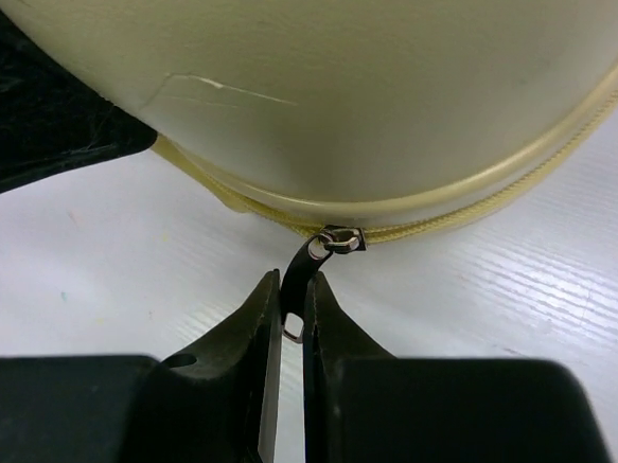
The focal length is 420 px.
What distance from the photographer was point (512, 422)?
1.20 inches

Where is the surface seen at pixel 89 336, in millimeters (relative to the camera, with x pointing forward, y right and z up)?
(278, -146, -70)

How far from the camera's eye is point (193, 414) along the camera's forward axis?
0.05 metres

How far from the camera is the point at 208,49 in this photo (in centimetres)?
7.3

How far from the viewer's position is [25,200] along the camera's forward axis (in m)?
0.31

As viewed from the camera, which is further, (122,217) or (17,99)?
(122,217)

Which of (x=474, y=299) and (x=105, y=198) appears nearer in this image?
(x=474, y=299)

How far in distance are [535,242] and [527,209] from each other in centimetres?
1.8

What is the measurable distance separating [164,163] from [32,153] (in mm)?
181

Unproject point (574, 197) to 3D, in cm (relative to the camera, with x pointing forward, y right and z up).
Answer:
(21.1, 13.5, 1.7)

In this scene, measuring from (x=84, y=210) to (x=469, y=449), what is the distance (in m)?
0.32

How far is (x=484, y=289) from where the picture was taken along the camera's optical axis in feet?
0.71

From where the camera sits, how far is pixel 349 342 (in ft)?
0.28

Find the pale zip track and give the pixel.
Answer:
(477,209)

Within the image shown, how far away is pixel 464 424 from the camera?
0.099ft

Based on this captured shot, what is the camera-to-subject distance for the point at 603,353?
197 mm

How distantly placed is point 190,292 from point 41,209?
14.1 cm

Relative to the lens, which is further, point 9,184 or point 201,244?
point 201,244
